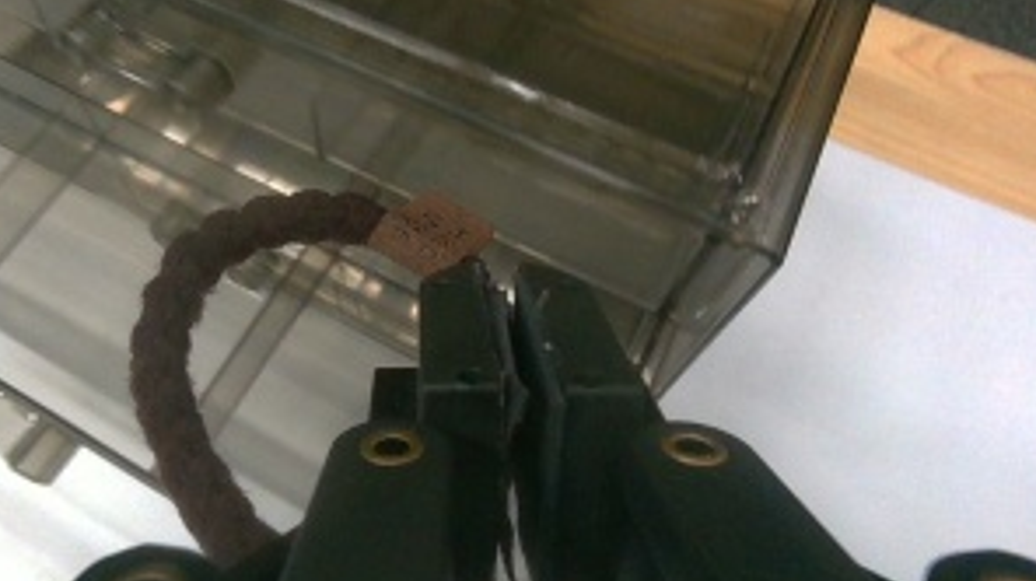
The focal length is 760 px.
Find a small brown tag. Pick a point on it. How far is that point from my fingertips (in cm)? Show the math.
Where the fingertips would meet: pixel (482, 334), depth ≈ 11.2 cm
Small brown tag: pixel (432, 232), depth ≈ 12.4 cm
Ahead = object depth - fingertip depth = 12.4 - 11.2 = 1.2 cm
Right of the fingertips ≈ -0.7 cm
Down from the fingertips ≈ -1.6 cm
Total distance = √(ahead² + right² + down²) = √(1.2² + (-0.7)² + (-1.6)²) = 2.1 cm
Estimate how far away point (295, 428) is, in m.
0.20
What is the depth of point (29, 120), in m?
0.22
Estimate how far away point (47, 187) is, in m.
0.24
